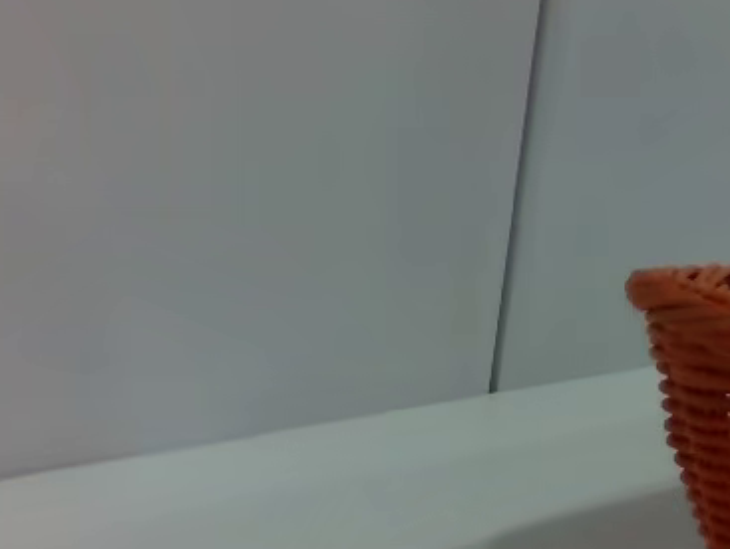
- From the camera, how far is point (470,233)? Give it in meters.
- 0.550 meters
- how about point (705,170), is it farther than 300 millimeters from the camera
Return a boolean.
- True
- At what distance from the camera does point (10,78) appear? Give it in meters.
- 0.424 meters
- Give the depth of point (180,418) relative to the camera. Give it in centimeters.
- 50.4 centimeters
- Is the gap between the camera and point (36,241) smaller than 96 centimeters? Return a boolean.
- True
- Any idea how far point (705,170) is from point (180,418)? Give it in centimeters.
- 29.0 centimeters
